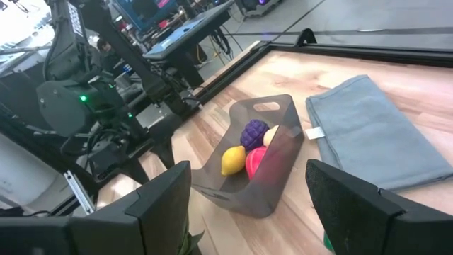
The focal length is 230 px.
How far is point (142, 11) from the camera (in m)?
1.199
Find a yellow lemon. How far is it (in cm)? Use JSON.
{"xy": [233, 158], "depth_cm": 40.9}
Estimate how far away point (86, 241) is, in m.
0.039
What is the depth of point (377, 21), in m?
2.236
